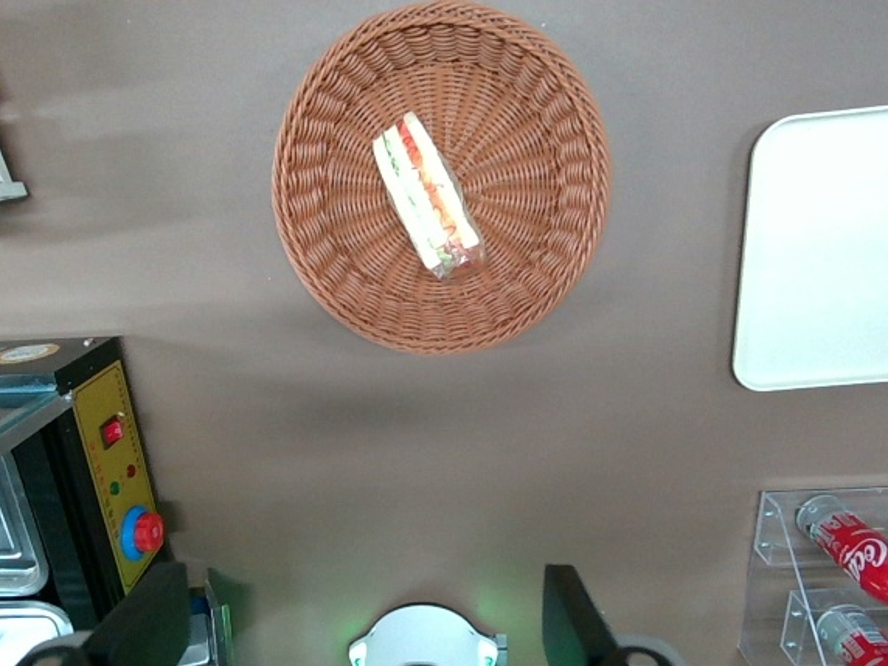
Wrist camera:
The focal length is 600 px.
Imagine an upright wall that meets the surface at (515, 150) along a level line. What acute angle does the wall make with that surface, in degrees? 87°
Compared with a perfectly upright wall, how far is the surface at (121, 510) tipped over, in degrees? 1°
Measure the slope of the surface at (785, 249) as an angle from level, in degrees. 0°
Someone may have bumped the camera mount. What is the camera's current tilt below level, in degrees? 74°
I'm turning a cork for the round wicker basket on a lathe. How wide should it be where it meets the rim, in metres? 0.274m
